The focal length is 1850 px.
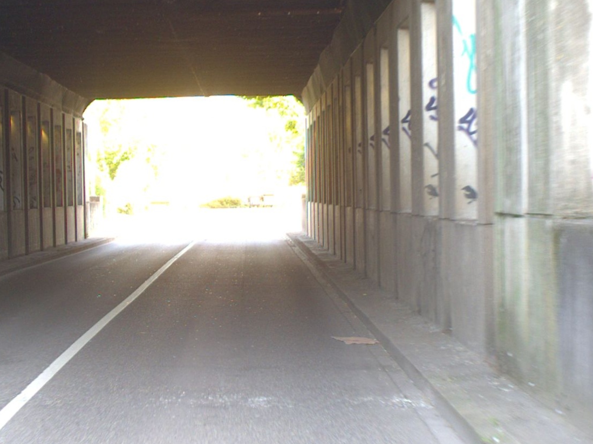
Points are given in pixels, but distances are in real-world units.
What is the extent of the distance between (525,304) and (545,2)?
2.38 metres

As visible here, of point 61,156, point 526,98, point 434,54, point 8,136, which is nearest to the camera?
point 526,98

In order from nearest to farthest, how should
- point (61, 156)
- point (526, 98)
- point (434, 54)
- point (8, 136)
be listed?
point (526, 98) → point (434, 54) → point (8, 136) → point (61, 156)

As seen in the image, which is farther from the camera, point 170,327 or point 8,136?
point 8,136

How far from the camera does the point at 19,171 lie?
4035 centimetres

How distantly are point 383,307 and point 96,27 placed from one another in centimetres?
1220

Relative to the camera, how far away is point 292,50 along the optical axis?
4035 centimetres

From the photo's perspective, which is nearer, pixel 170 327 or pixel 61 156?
pixel 170 327

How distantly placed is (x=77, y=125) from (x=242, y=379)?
38.4m

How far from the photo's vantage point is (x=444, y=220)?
63.7 feet

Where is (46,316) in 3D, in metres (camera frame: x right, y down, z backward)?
(-3.05, 1.15, -22.49)

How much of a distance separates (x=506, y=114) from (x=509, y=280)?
4.30 feet

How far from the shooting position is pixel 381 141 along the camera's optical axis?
99.5ft

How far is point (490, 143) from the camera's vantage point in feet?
55.7

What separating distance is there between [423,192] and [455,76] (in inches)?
206

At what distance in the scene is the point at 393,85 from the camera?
27.4m

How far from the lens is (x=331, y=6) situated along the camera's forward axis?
112 feet

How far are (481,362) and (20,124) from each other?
26.8m

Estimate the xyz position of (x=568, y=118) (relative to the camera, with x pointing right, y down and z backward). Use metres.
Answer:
(1.69, -0.64, -11.52)

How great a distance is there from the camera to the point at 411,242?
24239 mm

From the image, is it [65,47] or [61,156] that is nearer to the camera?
[65,47]

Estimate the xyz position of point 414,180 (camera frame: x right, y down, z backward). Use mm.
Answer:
(1511, -530, -23876)

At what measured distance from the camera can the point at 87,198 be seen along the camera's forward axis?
5596 cm
